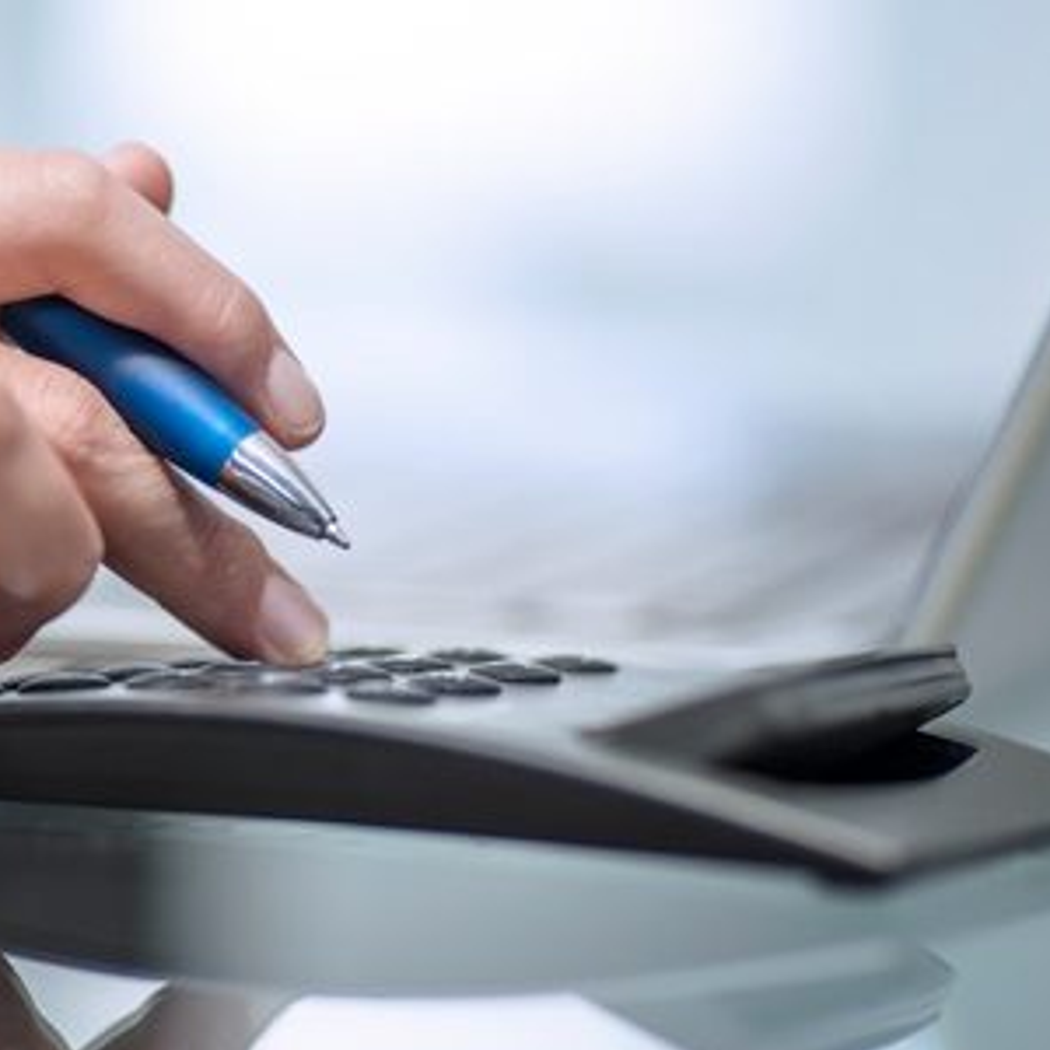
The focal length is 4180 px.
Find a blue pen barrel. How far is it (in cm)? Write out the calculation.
Pixel: (138, 383)
Edge pixels: (15, 302), (232, 446)
Apparent size = √((232 - 15)² + (446 - 302)²) = 260 px
Actual size ≈ 3.1 cm
Depth = focal length × actual size / apparent size = 4180 × 3.1 / 260 = 49.8 cm
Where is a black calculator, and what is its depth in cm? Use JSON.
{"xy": [481, 754], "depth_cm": 41.1}
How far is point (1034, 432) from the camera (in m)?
0.53
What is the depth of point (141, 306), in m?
0.50
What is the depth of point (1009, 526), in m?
0.53
